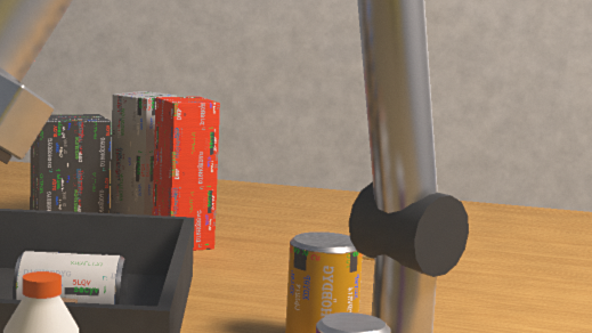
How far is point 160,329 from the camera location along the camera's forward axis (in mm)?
1009

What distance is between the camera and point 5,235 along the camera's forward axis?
1365mm

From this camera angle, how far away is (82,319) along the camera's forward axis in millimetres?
1006

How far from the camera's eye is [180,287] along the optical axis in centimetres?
115.7

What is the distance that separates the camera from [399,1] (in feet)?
2.966

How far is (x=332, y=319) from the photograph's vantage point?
816 mm

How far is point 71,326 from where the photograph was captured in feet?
2.828

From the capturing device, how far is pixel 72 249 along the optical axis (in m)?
1.371

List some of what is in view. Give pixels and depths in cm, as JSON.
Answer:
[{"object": "box", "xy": [71, 164], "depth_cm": 155.1}]
